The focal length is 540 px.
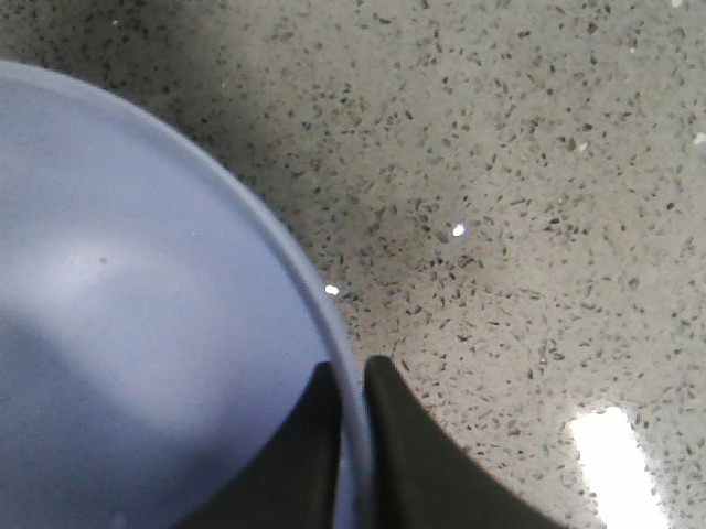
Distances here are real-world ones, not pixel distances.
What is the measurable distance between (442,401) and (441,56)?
0.105 metres

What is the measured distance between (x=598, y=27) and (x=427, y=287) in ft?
0.303

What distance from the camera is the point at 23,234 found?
0.133 m

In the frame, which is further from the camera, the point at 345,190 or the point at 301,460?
the point at 345,190

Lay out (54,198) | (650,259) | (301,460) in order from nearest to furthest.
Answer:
(301,460) → (54,198) → (650,259)

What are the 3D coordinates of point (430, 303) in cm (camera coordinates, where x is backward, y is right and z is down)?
(-16.6, 2.3, 1.6)

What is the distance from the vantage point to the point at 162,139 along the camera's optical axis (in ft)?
0.396

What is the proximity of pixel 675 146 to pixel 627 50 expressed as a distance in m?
0.032

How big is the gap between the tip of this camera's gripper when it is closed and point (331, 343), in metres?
0.015

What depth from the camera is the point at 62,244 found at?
0.135 meters

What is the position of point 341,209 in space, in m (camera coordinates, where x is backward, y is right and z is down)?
(-0.166, -0.005, -0.013)

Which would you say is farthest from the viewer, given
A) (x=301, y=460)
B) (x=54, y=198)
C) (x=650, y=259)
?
(x=650, y=259)

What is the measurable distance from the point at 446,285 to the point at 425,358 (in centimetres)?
2.3

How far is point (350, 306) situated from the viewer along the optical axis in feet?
0.548

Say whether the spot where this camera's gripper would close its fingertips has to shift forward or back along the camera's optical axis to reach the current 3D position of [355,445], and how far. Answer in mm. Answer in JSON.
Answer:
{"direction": "back", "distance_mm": 25}

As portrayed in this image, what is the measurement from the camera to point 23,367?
0.472 feet

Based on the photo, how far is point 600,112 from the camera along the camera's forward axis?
0.162 metres

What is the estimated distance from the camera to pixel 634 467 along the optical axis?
164 mm

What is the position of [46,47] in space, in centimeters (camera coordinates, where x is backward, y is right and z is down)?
(-16.9, -9.7, -6.4)

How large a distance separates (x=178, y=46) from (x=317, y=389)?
12.2 centimetres

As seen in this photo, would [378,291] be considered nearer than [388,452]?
No

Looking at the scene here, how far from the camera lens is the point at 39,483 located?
142 mm

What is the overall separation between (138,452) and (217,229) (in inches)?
2.54

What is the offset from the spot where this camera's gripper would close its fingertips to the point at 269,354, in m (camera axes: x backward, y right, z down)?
(-0.015, -0.022, -0.007)

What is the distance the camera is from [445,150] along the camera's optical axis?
164 millimetres

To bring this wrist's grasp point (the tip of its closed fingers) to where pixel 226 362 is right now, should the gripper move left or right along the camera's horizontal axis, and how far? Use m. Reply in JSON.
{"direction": "left", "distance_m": 0.034}
